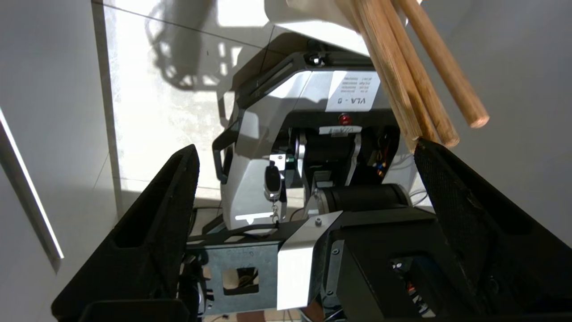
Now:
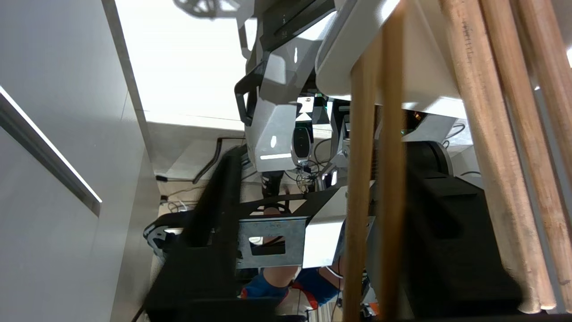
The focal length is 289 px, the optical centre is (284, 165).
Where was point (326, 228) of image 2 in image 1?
[298, 254]
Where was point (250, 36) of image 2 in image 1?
[229, 107]
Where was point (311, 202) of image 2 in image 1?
[283, 231]
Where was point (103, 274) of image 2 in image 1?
out of view
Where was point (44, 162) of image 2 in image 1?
[16, 193]
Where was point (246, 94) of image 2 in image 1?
[222, 150]
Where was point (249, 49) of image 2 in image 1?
[227, 118]
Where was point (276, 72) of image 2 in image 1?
[250, 128]
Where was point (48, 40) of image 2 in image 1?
[48, 88]
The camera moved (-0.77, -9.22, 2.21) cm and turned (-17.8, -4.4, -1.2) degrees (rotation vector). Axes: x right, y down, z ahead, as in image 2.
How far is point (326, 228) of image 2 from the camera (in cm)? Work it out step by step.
In image 1: (298, 254)
Lens distortion: small
Without the rotation = (298, 254) rotated by (17.8, 4.4, 1.2) degrees = (319, 162)
Shift in y = 162 - 228 = -66 px
Pixels from centre = 162 - 165 = -3 px
Depth = (focal length * move down - pixels from centre * move ahead) / shift = (289 * (-9.22) - (-3) * 2.21) / (-66) = (-2664.58 - (-6.63)) / (-66) = -2657.95 / (-66) = 40.3 cm
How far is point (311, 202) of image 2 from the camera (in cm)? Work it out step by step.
In image 1: (283, 231)
Lens distortion: small
Without the rotation = (283, 231) rotated by (17.8, 4.4, 1.2) degrees = (305, 140)
Shift in y = 140 - 202 = -62 px
Pixels from centre = 140 - 165 = -25 px
Depth = (focal length * move down - pixels from centre * move ahead) / shift = (289 * (-9.22) - (-25) * 2.21) / (-62) = (-2664.58 - (-55.25)) / (-62) = -2609.33 / (-62) = 42.1 cm
